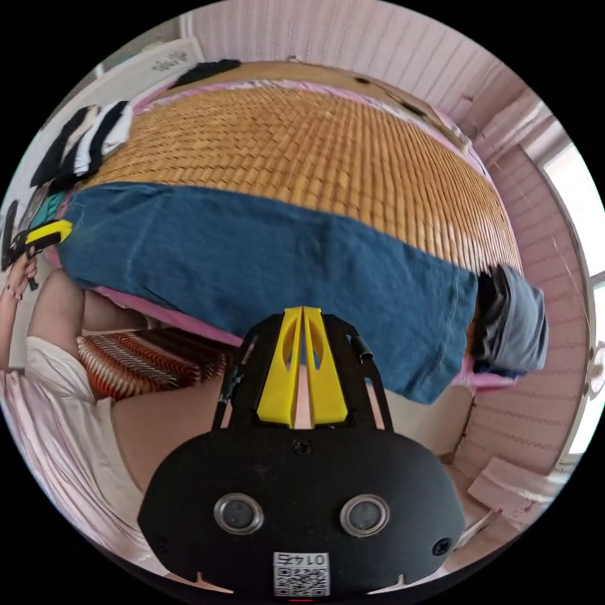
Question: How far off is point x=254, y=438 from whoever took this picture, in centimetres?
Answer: 4.5 centimetres

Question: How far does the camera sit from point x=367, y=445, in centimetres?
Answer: 4.2 centimetres

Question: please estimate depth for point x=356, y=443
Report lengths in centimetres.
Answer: 4.3 centimetres

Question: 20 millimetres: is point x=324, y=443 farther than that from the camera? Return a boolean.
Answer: true

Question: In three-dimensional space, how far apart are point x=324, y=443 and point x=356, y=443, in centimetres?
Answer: 1.0 centimetres

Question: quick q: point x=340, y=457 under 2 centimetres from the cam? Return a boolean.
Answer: false

